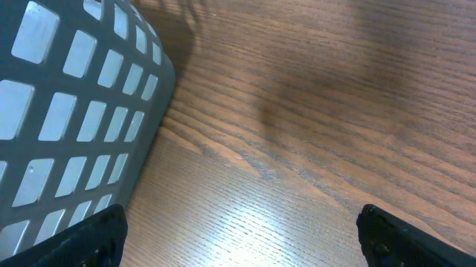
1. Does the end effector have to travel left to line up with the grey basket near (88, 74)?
yes
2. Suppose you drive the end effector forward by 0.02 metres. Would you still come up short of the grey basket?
yes
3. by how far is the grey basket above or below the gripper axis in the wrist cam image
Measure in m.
0.046 metres up
